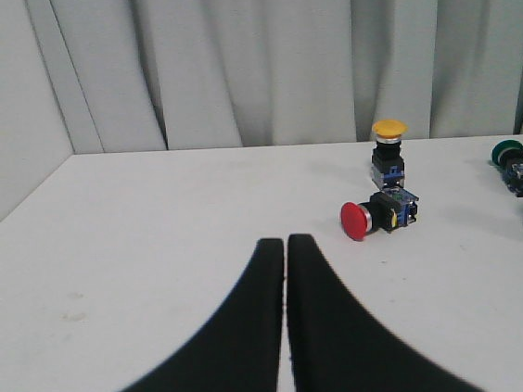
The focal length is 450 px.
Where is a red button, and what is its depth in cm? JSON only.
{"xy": [353, 218], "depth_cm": 45.3}
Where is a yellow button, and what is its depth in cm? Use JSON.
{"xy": [386, 128], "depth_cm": 52.3}
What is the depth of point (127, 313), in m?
0.39
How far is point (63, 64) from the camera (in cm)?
63.6
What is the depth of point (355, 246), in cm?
45.3
